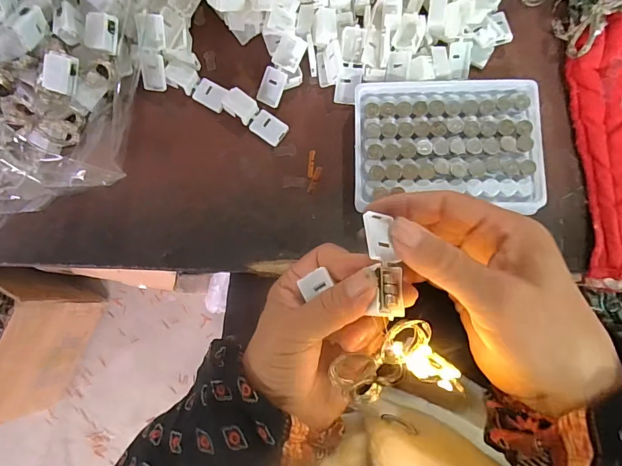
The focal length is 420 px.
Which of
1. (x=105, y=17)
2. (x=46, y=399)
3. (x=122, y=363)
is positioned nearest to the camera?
(x=105, y=17)

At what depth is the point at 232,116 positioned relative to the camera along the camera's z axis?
0.338 meters

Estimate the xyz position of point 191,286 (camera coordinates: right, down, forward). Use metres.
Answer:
(-0.255, 0.115, 0.880)

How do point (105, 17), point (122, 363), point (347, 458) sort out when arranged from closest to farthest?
point (347, 458), point (105, 17), point (122, 363)

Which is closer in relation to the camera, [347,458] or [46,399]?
[347,458]

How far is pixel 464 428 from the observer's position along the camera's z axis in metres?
0.283

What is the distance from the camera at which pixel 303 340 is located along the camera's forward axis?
0.716ft

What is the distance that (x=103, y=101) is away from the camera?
318 millimetres

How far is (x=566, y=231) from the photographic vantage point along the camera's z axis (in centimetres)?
31.3

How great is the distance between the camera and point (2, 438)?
3.239 feet

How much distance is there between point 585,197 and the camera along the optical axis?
0.315 metres

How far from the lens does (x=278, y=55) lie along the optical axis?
327 millimetres

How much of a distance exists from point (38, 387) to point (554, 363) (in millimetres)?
1012

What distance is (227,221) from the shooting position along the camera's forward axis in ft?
1.064

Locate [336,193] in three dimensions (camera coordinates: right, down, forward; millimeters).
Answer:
(19, -30, 322)

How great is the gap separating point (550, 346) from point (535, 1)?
11.54 inches

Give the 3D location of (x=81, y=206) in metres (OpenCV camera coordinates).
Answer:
(-0.183, -0.021, 0.326)

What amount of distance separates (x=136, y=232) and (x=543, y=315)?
0.914 feet

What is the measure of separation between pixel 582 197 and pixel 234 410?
0.285m

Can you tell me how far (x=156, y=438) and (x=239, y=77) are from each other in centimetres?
27.3

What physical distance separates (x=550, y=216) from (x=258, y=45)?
0.265 meters

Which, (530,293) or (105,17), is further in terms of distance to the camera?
(105,17)

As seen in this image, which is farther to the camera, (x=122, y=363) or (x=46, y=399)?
(x=122, y=363)
